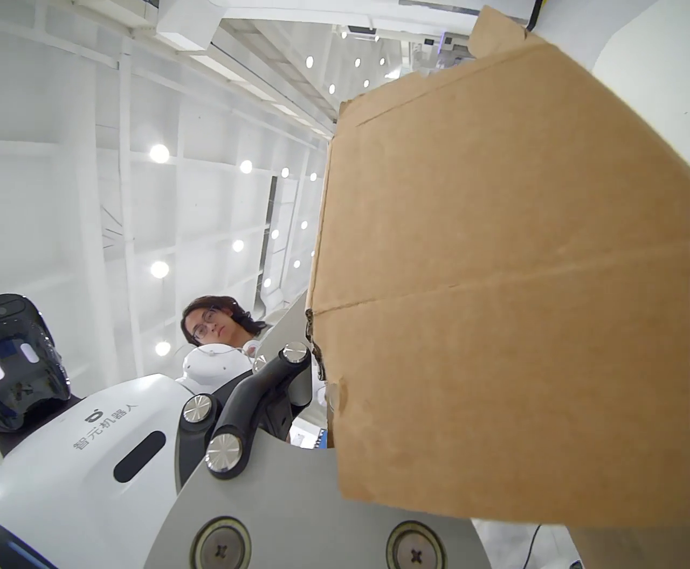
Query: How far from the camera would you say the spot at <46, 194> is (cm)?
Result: 244.5
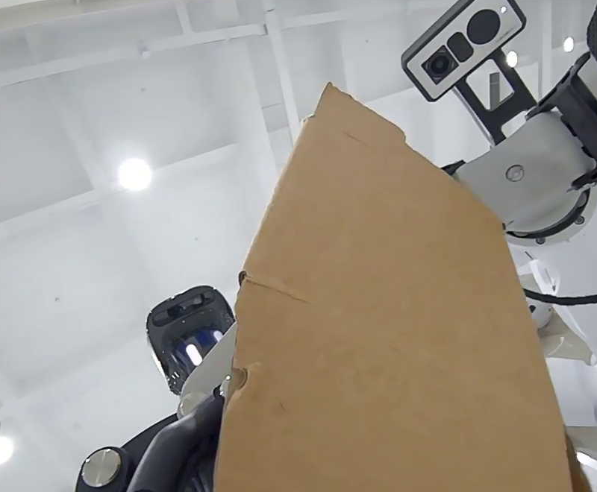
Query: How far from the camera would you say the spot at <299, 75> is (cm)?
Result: 385.9
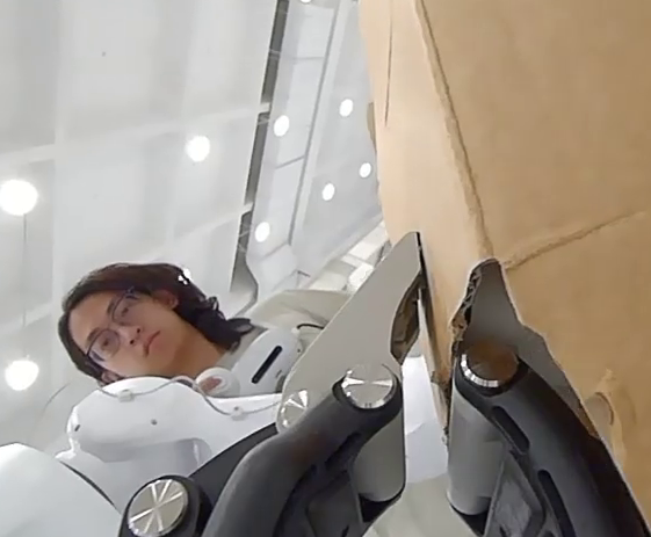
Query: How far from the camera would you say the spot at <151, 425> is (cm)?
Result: 58.6
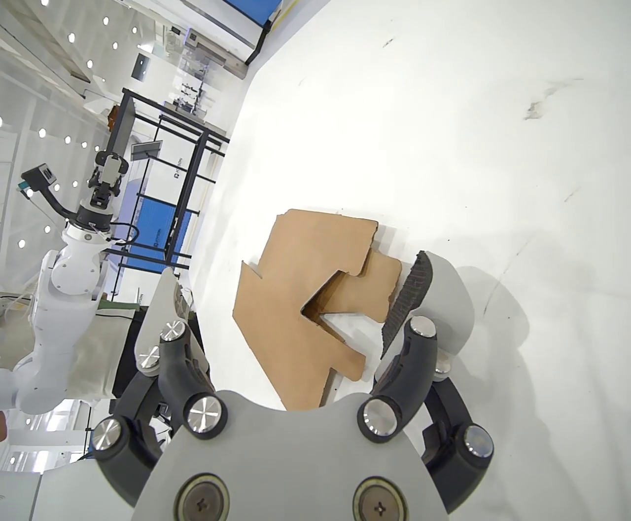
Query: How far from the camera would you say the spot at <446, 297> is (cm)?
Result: 8.4
